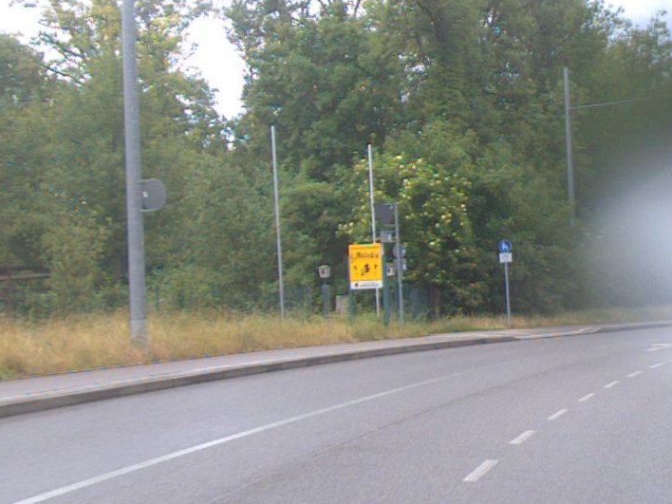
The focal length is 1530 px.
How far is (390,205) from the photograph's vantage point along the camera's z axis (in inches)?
1726

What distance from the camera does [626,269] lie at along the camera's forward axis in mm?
77273

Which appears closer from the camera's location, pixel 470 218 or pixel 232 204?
pixel 470 218

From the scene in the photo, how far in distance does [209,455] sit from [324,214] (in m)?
41.5

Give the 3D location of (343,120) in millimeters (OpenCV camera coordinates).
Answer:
(334, -5429, 67237)

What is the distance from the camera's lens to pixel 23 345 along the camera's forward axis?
1053 inches

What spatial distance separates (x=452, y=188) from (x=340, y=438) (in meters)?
39.1

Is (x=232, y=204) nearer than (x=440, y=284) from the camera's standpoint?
No

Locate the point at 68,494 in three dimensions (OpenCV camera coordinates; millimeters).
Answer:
(-1906, 1677, 11470)

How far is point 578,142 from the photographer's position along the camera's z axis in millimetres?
72289

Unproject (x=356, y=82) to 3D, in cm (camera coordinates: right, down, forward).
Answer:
(94, -713, 6833)

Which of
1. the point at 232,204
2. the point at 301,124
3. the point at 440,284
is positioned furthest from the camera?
the point at 301,124

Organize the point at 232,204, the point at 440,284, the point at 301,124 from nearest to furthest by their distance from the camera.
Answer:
the point at 440,284
the point at 232,204
the point at 301,124

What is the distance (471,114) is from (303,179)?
25.7ft

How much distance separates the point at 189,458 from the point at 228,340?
64.9 ft

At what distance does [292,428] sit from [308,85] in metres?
52.0

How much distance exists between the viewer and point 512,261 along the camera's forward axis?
51862 millimetres

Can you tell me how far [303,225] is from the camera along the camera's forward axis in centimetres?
5563

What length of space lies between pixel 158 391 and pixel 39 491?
33.2 ft

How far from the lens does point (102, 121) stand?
40383 mm

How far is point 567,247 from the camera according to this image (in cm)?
5914

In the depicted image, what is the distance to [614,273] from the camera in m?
65.4
